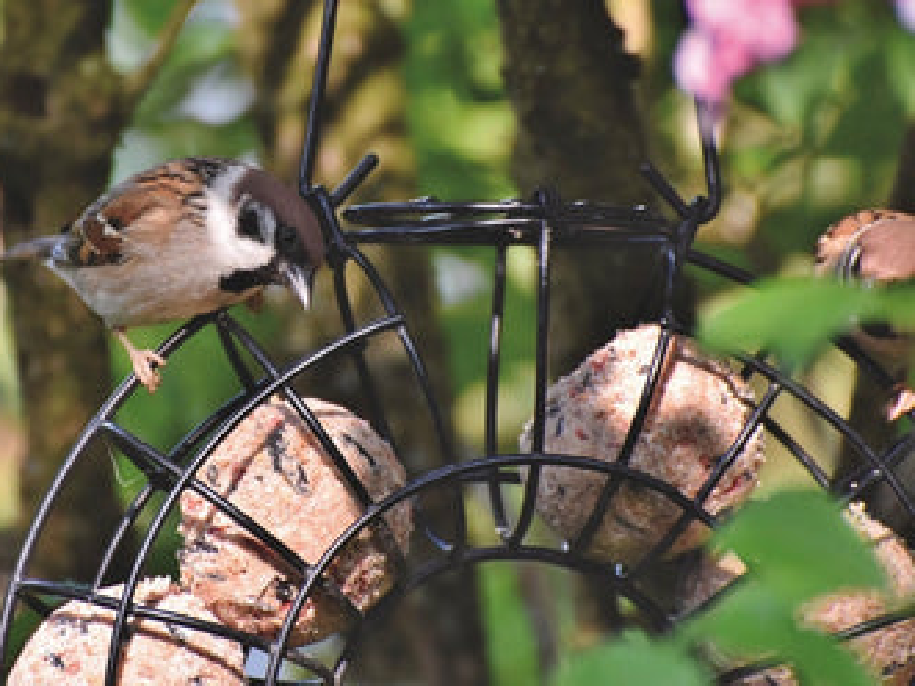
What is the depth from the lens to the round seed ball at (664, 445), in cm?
447.8
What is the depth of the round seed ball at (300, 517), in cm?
445.6
